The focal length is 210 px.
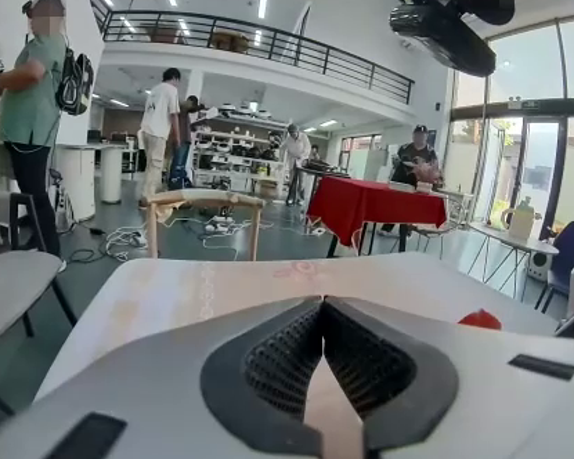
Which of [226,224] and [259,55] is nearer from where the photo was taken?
[226,224]

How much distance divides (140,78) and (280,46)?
347.5 centimetres

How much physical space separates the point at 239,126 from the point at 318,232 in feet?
10.434

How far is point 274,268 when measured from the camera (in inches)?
13.91

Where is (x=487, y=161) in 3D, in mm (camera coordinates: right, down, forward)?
(4027, -1256, 2939)

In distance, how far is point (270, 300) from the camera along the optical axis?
0.279 m

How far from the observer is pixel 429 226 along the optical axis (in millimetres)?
1418

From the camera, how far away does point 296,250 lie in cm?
199.1

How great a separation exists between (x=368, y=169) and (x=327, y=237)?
390.9 cm

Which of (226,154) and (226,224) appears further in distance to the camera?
(226,154)

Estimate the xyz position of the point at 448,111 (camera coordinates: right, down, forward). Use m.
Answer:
(3.707, -2.659, 3.469)

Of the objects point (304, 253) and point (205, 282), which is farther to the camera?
point (304, 253)

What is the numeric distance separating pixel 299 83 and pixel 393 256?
179.47 inches

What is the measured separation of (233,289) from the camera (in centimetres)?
29.3

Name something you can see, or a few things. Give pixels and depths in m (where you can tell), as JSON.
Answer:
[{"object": "watermelon", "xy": [479, 318]}, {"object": "red-covered table", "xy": [365, 203], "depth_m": 1.111}]

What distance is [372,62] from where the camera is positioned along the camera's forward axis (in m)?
3.831

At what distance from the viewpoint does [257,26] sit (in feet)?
10.912

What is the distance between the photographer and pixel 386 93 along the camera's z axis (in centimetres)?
423.0
